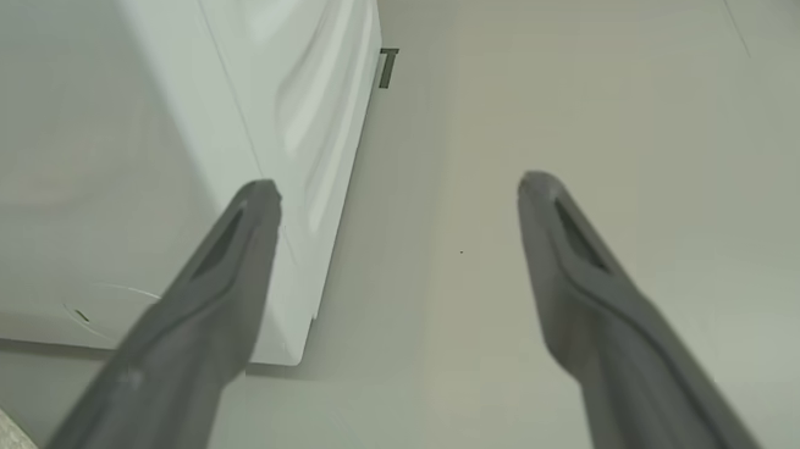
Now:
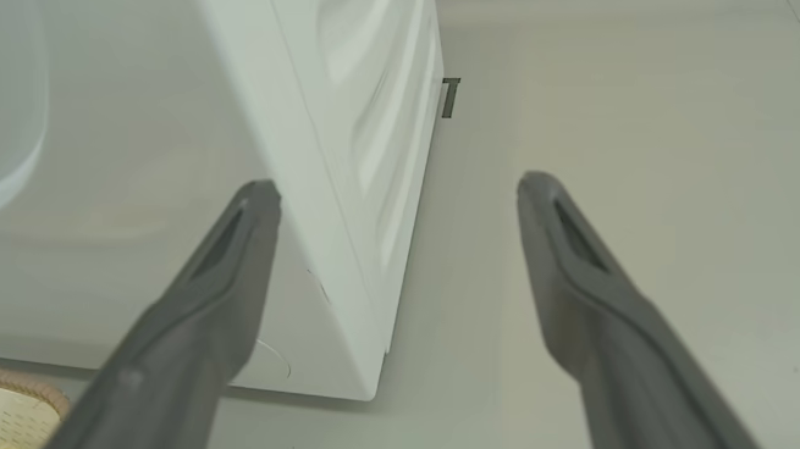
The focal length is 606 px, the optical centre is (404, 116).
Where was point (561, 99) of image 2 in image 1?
[496, 71]
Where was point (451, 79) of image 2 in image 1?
[389, 50]
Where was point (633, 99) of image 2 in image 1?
[565, 72]
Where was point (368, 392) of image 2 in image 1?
[293, 357]
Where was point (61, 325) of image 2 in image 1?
out of view
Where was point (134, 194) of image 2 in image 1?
[39, 153]
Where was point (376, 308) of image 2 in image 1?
[302, 273]
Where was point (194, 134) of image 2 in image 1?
[98, 89]
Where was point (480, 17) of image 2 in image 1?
out of view
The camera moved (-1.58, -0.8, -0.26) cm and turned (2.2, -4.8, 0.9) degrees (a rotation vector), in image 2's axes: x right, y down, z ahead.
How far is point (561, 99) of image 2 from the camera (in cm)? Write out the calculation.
Same point in image 1: (496, 71)
Lens distortion: small
Without the rotation = (496, 71) rotated by (-2.2, 4.8, -0.9) degrees = (548, 92)
Shift in x = 548 - 561 = -13 px
Pixels from centre = 548 - 404 = 144 px
Depth = (focal length × move right - pixels from centre × move ahead) / shift = (606 × (-1.58) - 144 × (-0.26)) / (-13) = (-957.48 - (-37.44)) / (-13) = -920.04 / (-13) = 70.8 cm
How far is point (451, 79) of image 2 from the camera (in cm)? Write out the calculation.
Same point in image 1: (389, 50)
Lens distortion: small
Without the rotation = (389, 50) rotated by (-2.2, 4.8, -0.9) degrees = (439, 73)
Shift in x = 439 - 451 = -12 px
Pixels from centre = 439 - 404 = 35 px
Depth = (focal length × move right - pixels from centre × move ahead) / shift = (606 × (-1.58) - 35 × (-0.26)) / (-12) = (-957.48 - (-9.1)) / (-12) = -948.38 / (-12) = 79.0 cm
